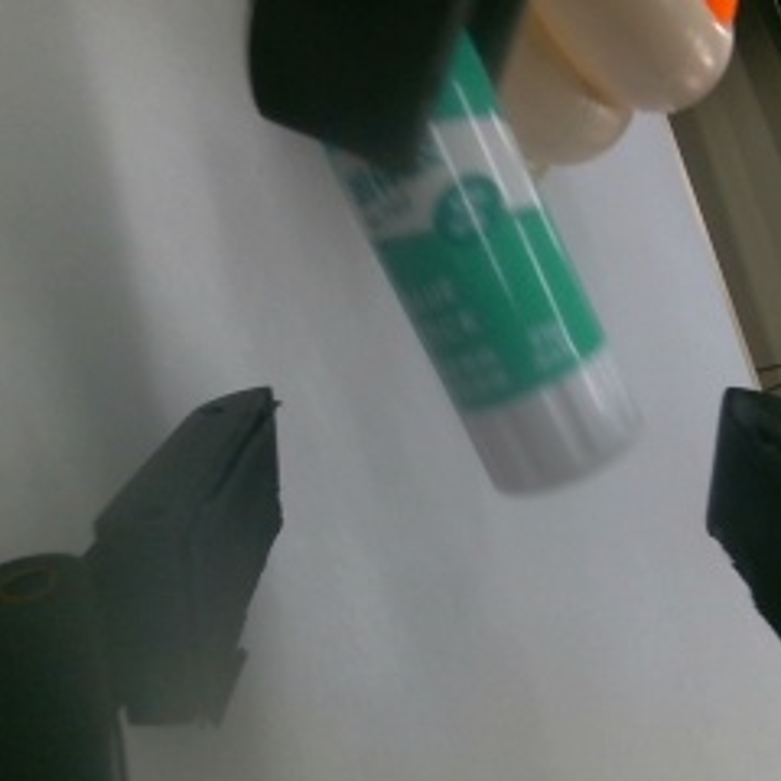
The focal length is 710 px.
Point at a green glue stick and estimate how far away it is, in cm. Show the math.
Location: (460, 226)
Edge pixels: (408, 311), (557, 239)
Span in pixels = √((557 − 408)² + (311 − 239)²) = 165 px
Physical span ≈ 2.3 cm
Distance = focal length × physical span / span in pixels = 710 × 2.3 / 165 = 9.9 cm
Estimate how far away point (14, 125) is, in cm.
13.8
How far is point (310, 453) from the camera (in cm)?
16.7
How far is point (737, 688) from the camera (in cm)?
29.2
